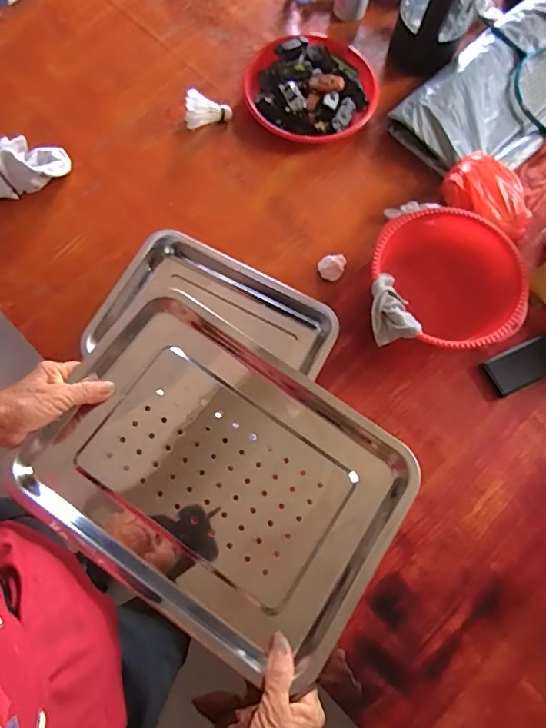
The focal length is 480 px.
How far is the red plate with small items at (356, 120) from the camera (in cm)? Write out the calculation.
Edge pixels: (242, 90), (379, 90)
Real size ≈ 26.1 cm
Size in the image = 379 − 242 = 137 px
Depth = focal length × real size / size in the image = 480 × 26.1 / 137 = 91.4 cm
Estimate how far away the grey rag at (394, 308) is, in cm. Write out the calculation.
Edge pixels: (386, 273), (386, 346)
Real size ≈ 11.0 cm
Size in the image = 346 − 273 = 73 px
Depth = focal length × real size / size in the image = 480 × 11.0 / 73 = 72.3 cm
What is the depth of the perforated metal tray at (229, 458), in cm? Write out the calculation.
Edge pixels: (75, 372), (372, 578)
Real size ≈ 36.0 cm
Size in the image = √((372 − 75)² + (578 − 372)²) = 361 px
Depth = focal length × real size / size in the image = 480 × 36.0 / 361 = 47.9 cm
